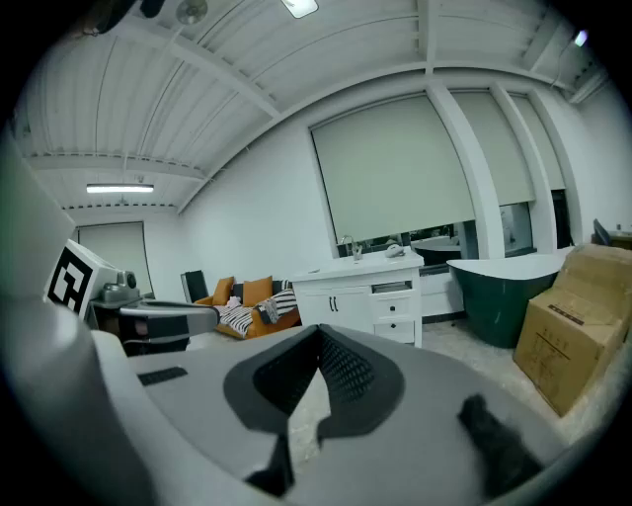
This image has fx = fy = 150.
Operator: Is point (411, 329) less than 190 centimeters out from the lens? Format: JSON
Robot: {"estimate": true}
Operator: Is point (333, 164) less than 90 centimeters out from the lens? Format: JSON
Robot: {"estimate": false}
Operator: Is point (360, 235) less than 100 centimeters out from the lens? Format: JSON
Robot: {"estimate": false}
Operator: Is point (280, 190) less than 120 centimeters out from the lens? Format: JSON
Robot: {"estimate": false}
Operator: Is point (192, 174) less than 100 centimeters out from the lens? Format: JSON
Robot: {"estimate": false}
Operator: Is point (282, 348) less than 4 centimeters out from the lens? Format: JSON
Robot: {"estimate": false}
